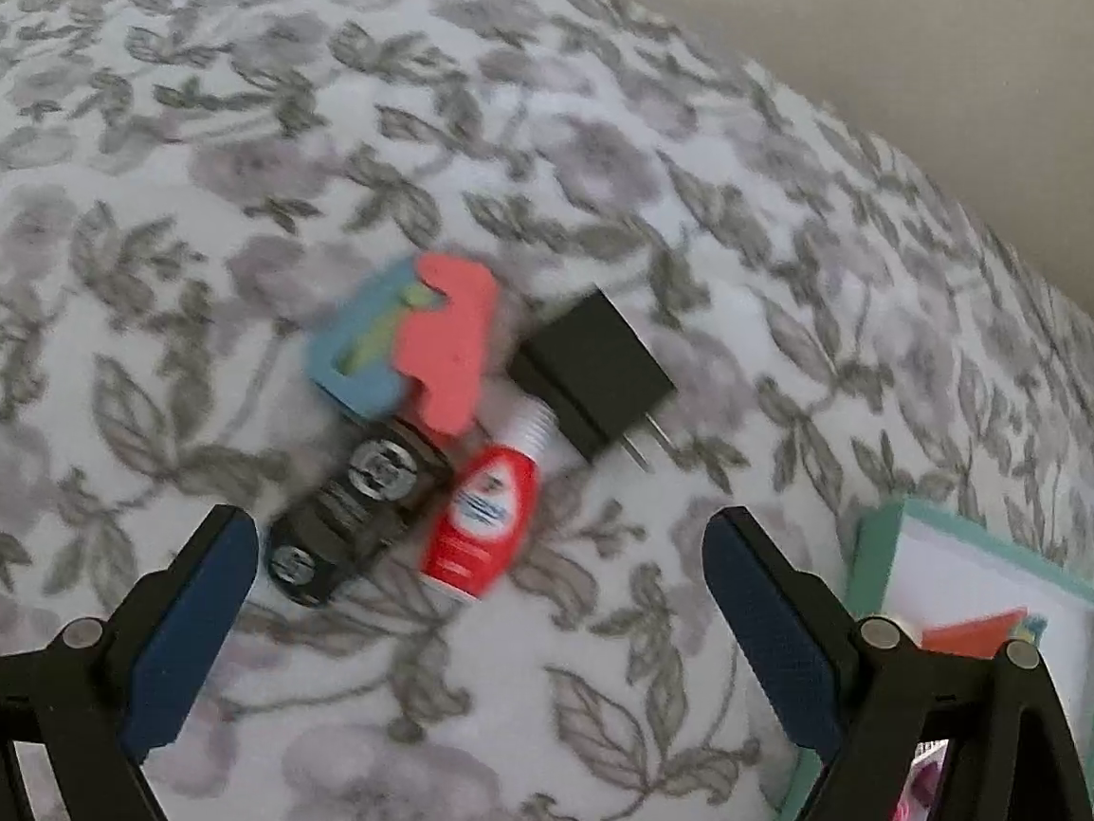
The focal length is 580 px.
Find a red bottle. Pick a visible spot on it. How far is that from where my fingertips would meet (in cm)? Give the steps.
Where the fingertips would meet: at (475, 504), depth ≈ 13.1 cm
Red bottle: at (481, 528), depth ≈ 17.5 cm
Forward = object depth − fingertip depth = 17.5 − 13.1 = 4.4 cm
Right of the fingertips ≈ 0.2 cm
Down from the fingertips ≈ 2.0 cm
Straight-line distance = √(forward² + right² + down²) = √(4.4² + 0.2² + 2.0²) = 4.8 cm
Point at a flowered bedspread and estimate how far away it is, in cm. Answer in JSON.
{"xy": [23, 297], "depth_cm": 20.7}
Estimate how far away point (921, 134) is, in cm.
33.7
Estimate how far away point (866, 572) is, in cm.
18.6
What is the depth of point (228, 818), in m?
0.135
